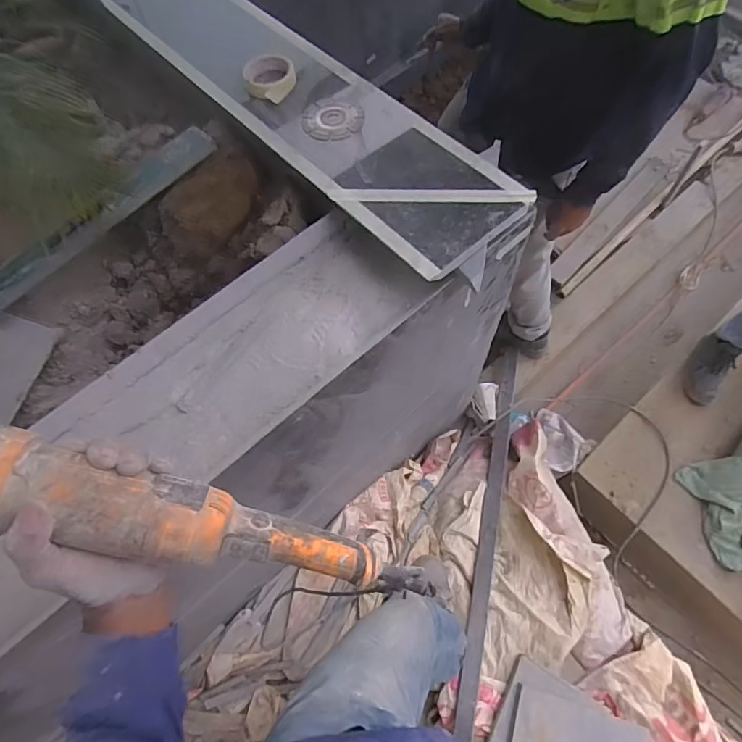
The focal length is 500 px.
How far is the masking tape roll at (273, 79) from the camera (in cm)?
90.0
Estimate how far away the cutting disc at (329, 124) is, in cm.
85.6
